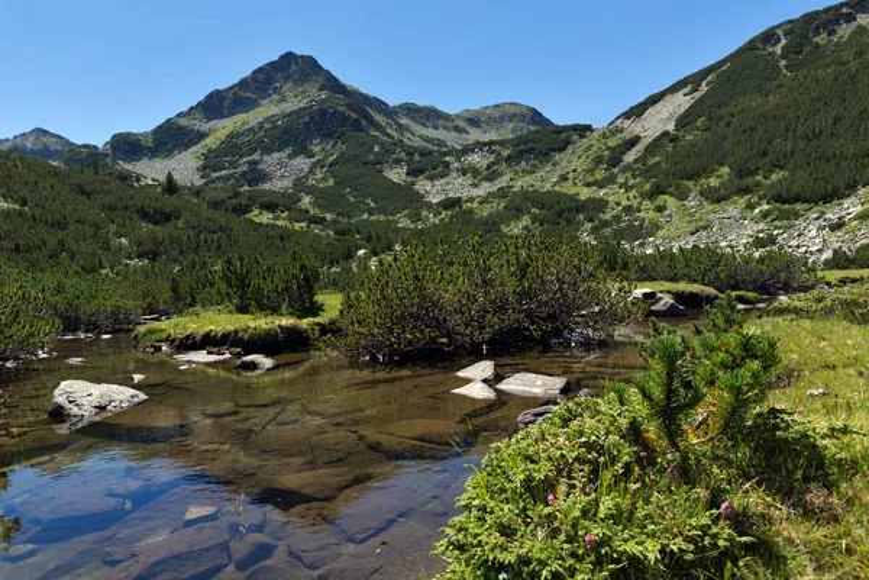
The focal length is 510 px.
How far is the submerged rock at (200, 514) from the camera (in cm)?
601.6
